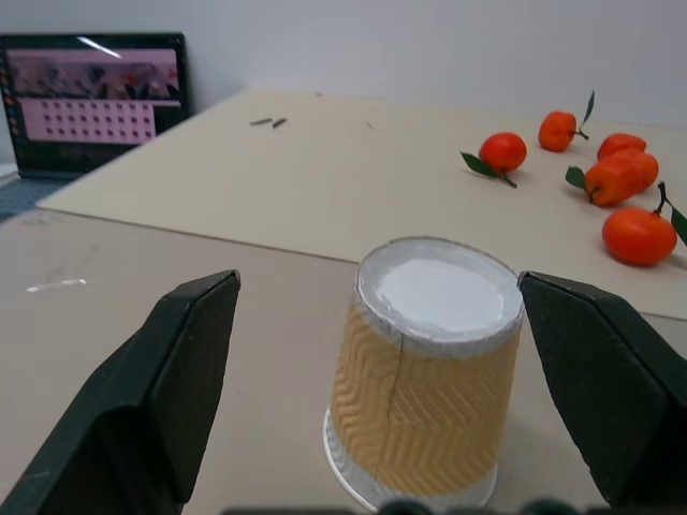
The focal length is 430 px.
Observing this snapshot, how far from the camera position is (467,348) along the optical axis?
0.115m

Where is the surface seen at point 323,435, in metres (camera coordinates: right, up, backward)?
(-0.009, -0.071, -0.172)

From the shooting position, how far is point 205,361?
0.254 ft

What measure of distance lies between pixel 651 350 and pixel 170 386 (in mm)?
73

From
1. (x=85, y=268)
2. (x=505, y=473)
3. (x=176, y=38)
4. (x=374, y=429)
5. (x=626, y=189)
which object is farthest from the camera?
(x=176, y=38)

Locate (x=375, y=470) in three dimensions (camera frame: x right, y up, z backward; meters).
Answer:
(0.010, -0.071, -0.143)

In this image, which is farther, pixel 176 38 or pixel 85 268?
pixel 176 38

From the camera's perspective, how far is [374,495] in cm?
14.8

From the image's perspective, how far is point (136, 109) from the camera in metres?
0.693

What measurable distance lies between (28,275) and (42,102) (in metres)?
0.611

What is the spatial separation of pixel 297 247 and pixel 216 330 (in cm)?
21.0

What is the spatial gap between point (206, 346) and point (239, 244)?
0.225 metres

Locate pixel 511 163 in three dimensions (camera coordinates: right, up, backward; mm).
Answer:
(152, 88, -391)

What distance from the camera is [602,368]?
0.070 meters

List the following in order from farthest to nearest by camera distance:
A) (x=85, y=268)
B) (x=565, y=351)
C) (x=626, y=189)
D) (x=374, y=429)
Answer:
(x=626, y=189) → (x=85, y=268) → (x=374, y=429) → (x=565, y=351)

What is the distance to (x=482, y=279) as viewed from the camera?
0.135 m

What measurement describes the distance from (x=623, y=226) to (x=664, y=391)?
26.6cm

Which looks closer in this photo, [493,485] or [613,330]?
[613,330]

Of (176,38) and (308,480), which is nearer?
(308,480)

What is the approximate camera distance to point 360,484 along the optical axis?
151mm

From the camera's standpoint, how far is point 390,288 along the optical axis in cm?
13.1

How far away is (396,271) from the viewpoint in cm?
13.8

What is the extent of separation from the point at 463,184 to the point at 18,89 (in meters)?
0.759
